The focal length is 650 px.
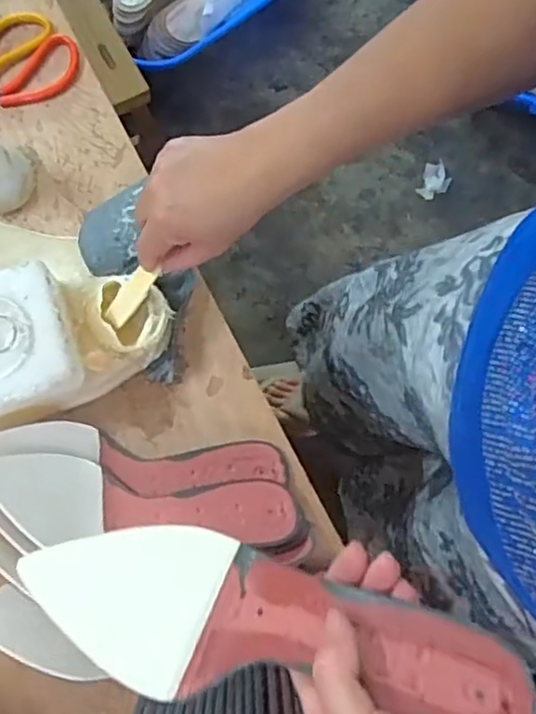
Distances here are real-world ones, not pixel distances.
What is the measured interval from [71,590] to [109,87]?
2.598ft

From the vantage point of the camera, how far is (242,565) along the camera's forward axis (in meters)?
0.420

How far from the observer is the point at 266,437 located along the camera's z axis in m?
0.618

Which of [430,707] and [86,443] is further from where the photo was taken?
[86,443]

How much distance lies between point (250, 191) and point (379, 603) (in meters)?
0.251

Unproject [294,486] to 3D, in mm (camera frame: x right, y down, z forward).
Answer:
(21, 108, 609)

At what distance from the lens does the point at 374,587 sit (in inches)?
14.79

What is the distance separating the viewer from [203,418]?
61.3 centimetres

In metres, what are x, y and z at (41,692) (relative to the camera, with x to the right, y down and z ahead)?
(-0.186, 0.264, 0.566)

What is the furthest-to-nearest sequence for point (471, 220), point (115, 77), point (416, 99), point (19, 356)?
1. point (471, 220)
2. point (115, 77)
3. point (19, 356)
4. point (416, 99)

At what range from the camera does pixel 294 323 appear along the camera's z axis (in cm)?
120.5

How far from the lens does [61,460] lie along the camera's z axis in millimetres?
552

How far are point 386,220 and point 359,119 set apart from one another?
42.98 inches

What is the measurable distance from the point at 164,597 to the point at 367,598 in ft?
0.379

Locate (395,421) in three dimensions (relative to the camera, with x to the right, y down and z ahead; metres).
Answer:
(0.139, 0.065, 0.772)

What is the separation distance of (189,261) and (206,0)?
108.5 centimetres

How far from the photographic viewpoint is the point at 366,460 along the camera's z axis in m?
1.160

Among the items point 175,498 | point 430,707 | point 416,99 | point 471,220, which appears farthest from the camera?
point 471,220

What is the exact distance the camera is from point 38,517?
1.682 ft

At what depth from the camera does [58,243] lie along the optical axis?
2.002ft

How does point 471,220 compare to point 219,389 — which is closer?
point 219,389

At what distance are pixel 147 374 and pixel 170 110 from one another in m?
0.913

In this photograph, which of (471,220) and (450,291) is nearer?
(450,291)
